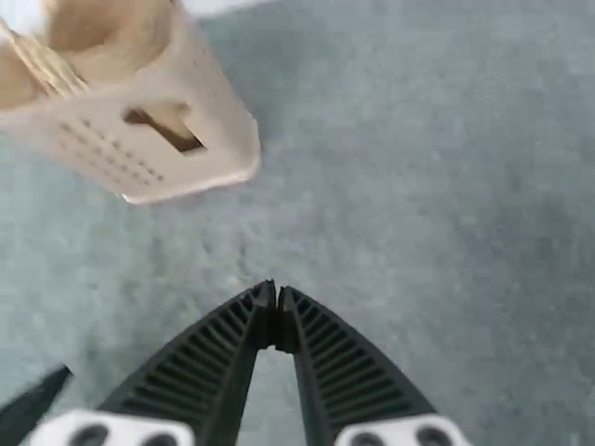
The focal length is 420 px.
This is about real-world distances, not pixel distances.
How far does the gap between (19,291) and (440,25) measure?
1.534 ft

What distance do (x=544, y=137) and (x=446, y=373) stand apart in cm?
18.4

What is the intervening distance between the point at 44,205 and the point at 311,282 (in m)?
0.297

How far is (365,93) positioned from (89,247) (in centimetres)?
29.3

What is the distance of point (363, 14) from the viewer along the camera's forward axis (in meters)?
0.379

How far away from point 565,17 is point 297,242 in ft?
0.895

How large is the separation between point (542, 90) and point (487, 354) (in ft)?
0.652

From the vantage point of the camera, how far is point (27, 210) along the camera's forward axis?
0.442 m

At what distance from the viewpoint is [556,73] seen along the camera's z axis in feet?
1.042

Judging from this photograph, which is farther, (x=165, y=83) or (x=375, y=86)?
(x=375, y=86)

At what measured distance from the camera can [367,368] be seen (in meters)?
0.094

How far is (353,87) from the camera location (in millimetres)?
363

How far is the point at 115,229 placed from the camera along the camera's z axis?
0.401 metres

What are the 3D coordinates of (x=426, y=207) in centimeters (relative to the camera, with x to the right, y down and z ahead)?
(10.1, -0.9, 32.1)

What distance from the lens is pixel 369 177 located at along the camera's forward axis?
34.0cm

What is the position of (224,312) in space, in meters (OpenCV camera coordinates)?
(-0.019, 0.025, 0.115)

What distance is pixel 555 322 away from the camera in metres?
0.281

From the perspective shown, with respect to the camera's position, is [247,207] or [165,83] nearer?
[165,83]

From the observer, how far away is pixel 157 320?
36.4 cm

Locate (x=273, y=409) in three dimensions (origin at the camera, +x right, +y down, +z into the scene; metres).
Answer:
(-0.015, 0.143, 0.320)
